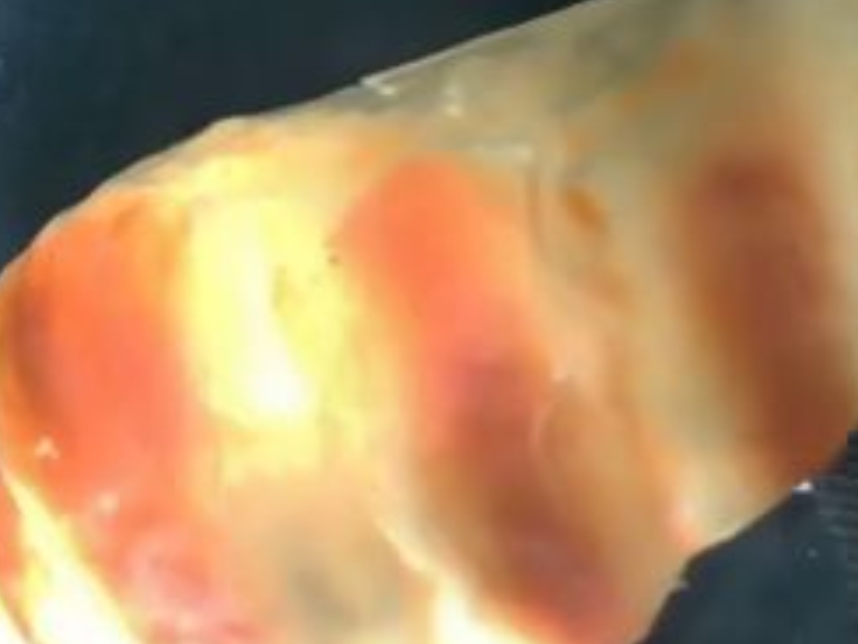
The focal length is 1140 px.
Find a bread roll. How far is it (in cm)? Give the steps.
Pixel: (572, 358)
Endpoints: (373, 79), (753, 519)
Apparent size = sqrt((753 - 373)^2 + (519 - 79)^2) = 581 px
Real size ≈ 4.8 cm
Depth = focal length * real size / apparent size = 1140 * 4.8 / 581 = 9.4 cm
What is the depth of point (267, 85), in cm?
11.3
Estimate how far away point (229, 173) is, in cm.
9.2
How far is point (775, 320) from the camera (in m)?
0.086
